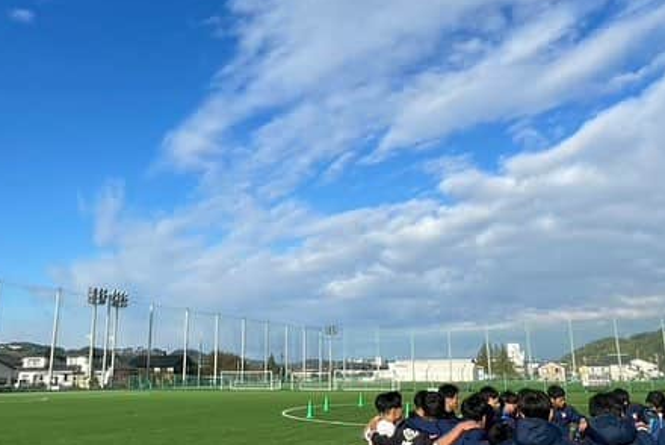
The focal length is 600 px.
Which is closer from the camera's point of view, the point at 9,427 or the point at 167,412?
the point at 9,427

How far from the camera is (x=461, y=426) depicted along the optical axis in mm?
5202

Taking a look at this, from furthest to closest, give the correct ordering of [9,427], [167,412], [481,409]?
[167,412]
[9,427]
[481,409]

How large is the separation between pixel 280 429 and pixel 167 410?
34.8 ft

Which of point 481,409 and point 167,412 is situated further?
point 167,412

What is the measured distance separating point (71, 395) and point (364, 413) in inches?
1170

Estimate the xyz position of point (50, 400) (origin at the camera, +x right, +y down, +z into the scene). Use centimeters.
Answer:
(-1965, 1250, 4109)

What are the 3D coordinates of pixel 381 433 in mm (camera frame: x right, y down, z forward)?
(462, 2067, 5829)

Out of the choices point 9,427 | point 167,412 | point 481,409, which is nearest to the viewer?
point 481,409

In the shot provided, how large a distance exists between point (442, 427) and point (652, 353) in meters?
53.7

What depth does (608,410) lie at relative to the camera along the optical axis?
539 centimetres

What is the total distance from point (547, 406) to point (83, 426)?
2078 cm

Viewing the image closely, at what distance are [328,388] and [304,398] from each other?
18.7 meters

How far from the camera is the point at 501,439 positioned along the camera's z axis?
456 cm

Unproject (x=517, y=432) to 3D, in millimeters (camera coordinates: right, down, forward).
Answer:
(1295, 1495, 4273)

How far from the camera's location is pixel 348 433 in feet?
66.7

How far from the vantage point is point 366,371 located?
77.5m

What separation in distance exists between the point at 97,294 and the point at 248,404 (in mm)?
49953

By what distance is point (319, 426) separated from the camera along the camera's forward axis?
22.8 metres

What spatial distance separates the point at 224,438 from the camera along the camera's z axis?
18.1 metres

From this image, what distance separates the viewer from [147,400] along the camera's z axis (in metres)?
40.8

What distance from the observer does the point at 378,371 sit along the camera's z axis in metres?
73.6
